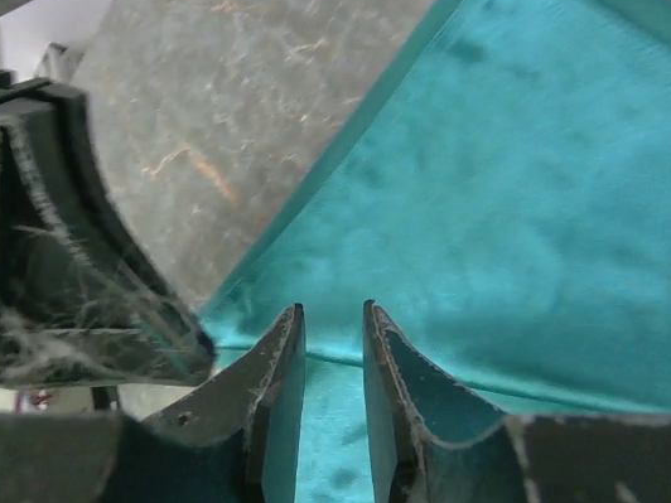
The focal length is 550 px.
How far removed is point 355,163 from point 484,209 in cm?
7.1

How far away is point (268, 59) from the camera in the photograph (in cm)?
30.4

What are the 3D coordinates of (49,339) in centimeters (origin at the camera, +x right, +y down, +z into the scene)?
(-10.3, 3.2, 19.5)

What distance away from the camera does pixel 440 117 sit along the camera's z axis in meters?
0.217

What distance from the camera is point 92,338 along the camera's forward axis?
0.201m

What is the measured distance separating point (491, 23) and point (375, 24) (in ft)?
0.206

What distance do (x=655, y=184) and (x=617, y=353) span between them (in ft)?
0.168

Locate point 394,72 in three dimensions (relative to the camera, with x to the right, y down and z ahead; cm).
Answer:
(2.5, -7.8, 23.7)

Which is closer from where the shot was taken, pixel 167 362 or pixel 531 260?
pixel 531 260

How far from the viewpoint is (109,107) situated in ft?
1.474

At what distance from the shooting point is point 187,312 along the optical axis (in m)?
0.223

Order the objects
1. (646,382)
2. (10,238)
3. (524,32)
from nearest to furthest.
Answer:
(646,382) → (10,238) → (524,32)

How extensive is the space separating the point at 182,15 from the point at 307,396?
0.285 m

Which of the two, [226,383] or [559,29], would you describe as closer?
[226,383]

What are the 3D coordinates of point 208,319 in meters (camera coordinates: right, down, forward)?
(-0.069, 0.037, 0.296)

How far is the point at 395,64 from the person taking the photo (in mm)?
237

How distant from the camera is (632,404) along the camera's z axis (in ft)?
0.511

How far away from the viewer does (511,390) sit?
0.589ft

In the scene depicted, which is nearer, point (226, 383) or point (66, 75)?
point (226, 383)

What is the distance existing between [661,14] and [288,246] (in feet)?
0.578

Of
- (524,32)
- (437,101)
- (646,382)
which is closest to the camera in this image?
(646,382)

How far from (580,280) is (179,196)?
0.257 metres

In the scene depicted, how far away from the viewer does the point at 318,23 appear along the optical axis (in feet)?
0.913
